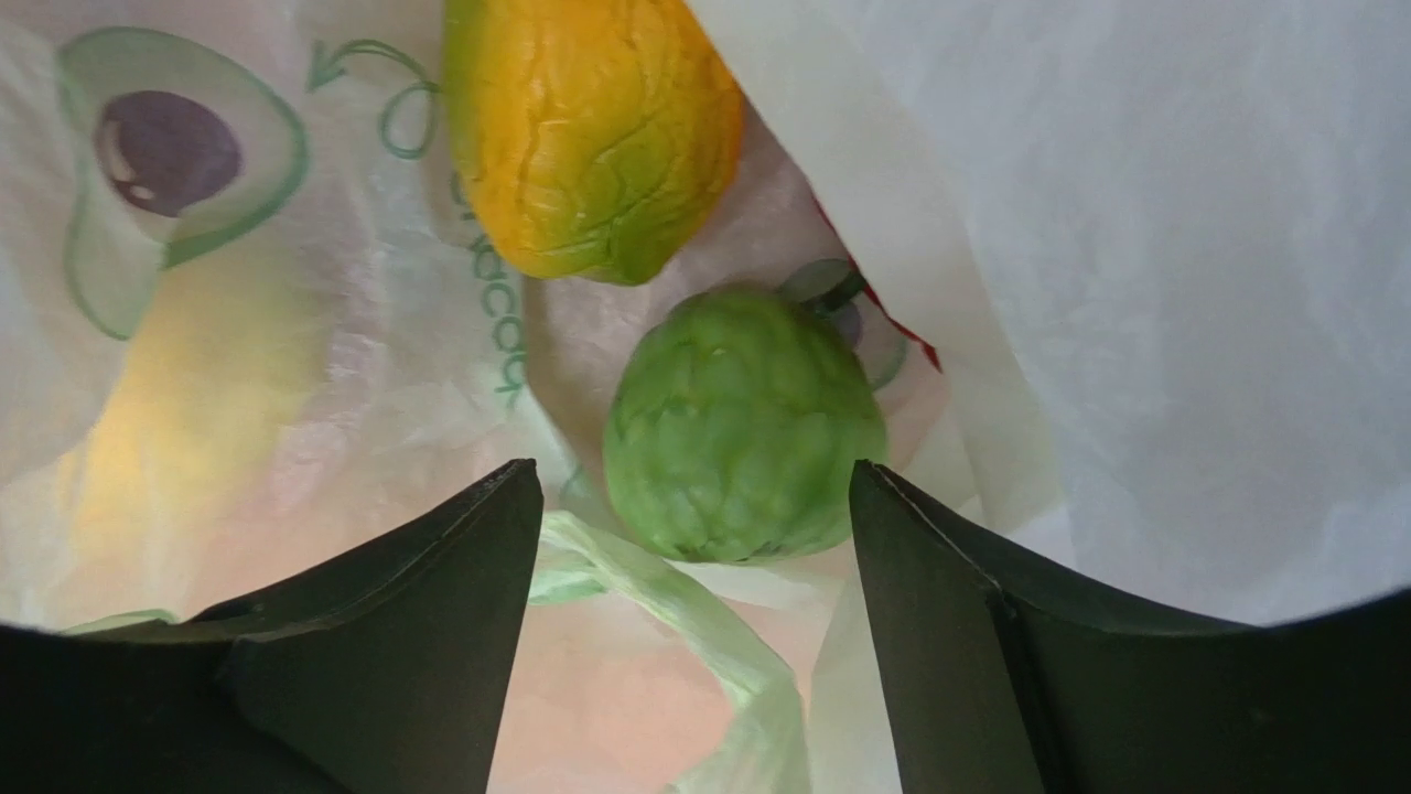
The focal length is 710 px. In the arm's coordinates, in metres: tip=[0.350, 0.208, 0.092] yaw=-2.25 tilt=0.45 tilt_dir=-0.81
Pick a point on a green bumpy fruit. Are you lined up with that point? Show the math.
Green bumpy fruit: at (743, 428)
Where the gripper would land: (693, 473)
Error right in the image ≈ 0.012 m
Error up in the image ≈ 0.008 m
Image right, in the arm's axes = (cos(yaw), sin(yaw)) = (cos(-2.25), sin(-2.25)) = (-0.628, -0.778)
Image up, in the arm's axes = (-sin(yaw), cos(yaw)) = (0.778, -0.628)
Move = error right × image right + error up × image up = 0.012 × (-0.628, -0.778) + 0.008 × (0.778, -0.628) = (-0.001, -0.014) m
Goal = tip + move = (0.350, 0.208) + (-0.001, -0.014) = (0.349, 0.194) m
Length of the move = √((-0.001)² + (-0.014)²) = 0.014 m
Lined up (within 0.02 m)? 0.014 < 0.02, so yes
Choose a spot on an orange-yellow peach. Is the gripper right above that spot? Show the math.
Orange-yellow peach: at (589, 133)
Where the gripper would land: (693, 473)
Error right in the image ≈ -0.017 m
Error up in the image ≈ 0.067 m
Image right, in the arm's axes = (cos(yaw), sin(yaw)) = (cos(-2.25), sin(-2.25)) = (-0.628, -0.778)
Image up, in the arm's axes = (-sin(yaw), cos(yaw)) = (0.778, -0.628)
Move = error right × image right + error up × image up = -0.017 × (-0.628, -0.778) + 0.067 × (0.778, -0.628) = (0.063, -0.029) m
Goal = tip + move = (0.350, 0.208) + (0.063, -0.029) = (0.413, 0.179) m
Length of the move = √(0.063² + (-0.029)²) = 0.069 m
Lined up (within 0.02 m)? 0.069 ≥ 0.02, so no
